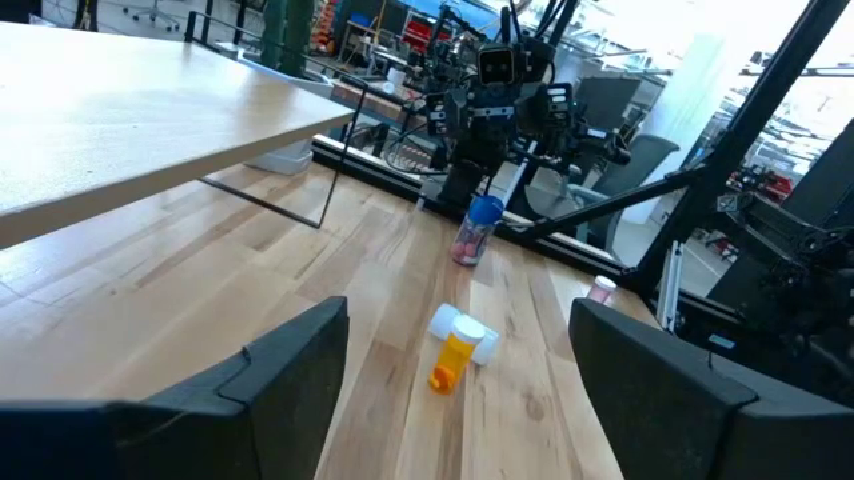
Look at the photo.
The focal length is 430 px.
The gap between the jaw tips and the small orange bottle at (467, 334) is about 22 cm.
